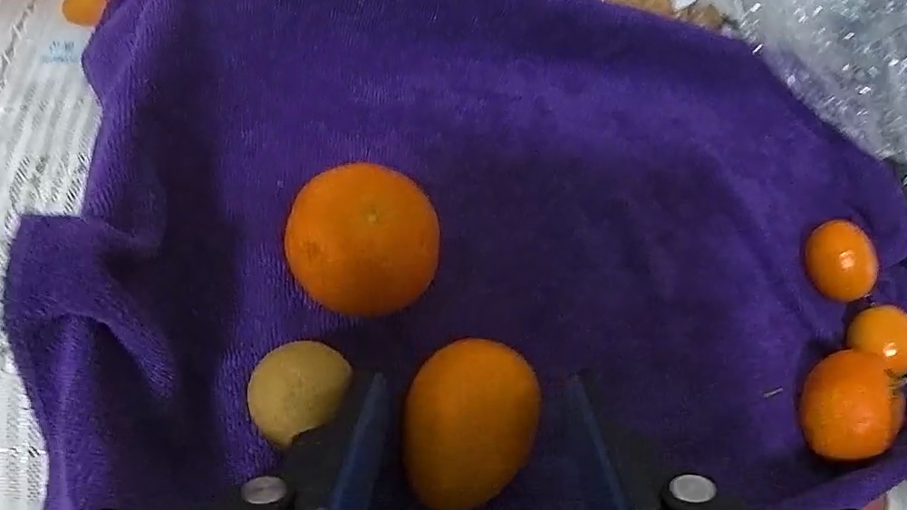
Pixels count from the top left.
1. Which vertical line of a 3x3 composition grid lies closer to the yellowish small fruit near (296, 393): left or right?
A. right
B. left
B.
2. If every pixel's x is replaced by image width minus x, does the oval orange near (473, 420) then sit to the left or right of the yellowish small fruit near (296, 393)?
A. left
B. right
A.
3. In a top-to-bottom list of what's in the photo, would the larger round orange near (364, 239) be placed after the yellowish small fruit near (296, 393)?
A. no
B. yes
A.
